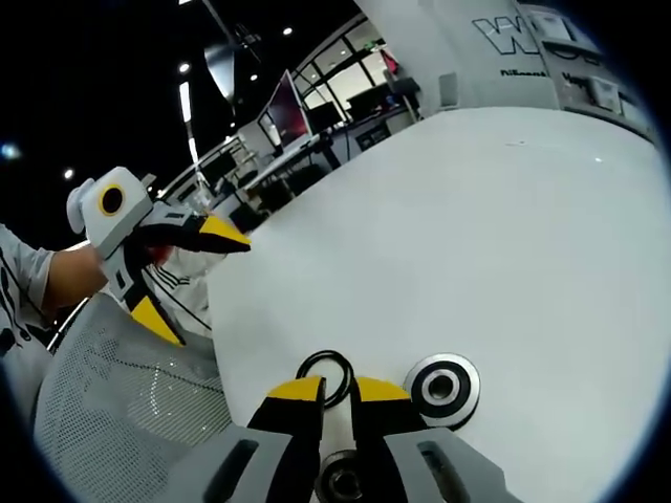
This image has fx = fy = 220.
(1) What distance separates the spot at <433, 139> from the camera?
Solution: 17.3 inches
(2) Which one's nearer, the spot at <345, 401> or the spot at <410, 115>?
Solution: the spot at <345, 401>
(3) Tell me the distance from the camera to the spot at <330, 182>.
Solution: 20.2 inches
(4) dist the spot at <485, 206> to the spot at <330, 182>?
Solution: 15.3 inches
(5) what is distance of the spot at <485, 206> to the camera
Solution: 7.7 inches
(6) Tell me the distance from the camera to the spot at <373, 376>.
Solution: 5.3 inches
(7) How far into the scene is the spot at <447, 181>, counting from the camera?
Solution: 10.6 inches
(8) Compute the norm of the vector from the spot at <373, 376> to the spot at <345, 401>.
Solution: 1.0 inches
